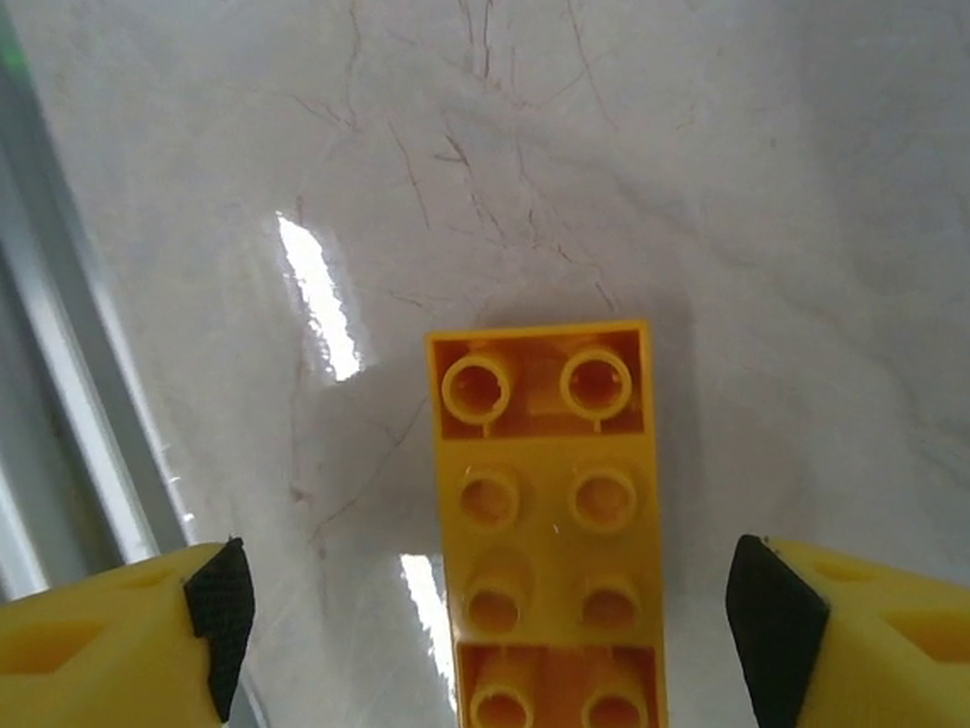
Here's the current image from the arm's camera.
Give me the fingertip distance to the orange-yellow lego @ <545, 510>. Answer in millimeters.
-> 12 millimetres
